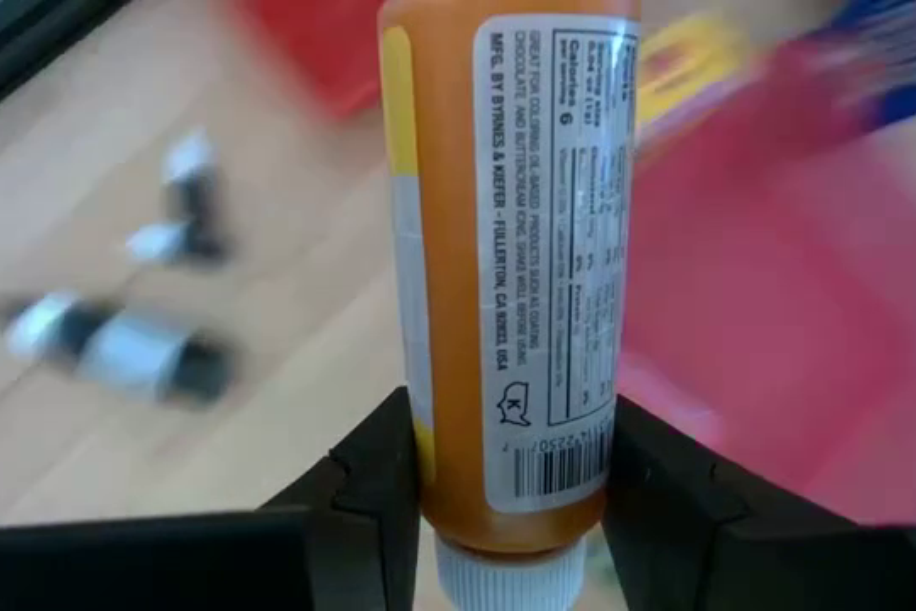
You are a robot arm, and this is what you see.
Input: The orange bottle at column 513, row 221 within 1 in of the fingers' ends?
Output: no
